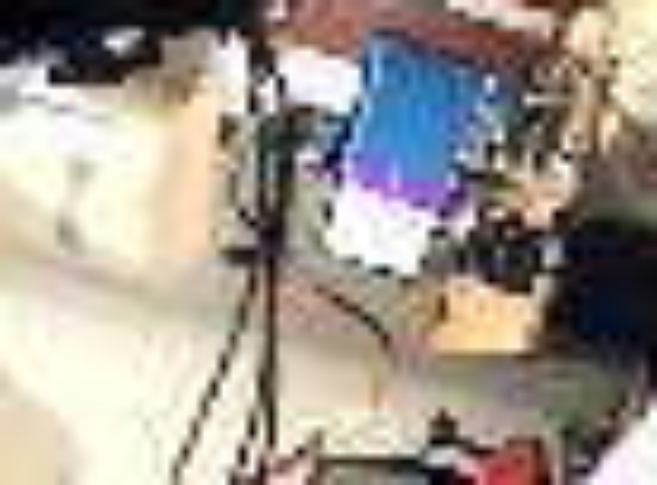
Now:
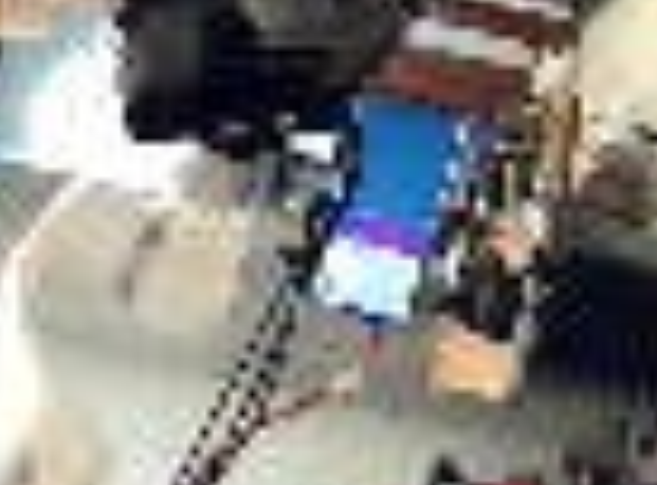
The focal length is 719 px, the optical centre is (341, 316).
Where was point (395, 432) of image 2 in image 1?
[396, 387]
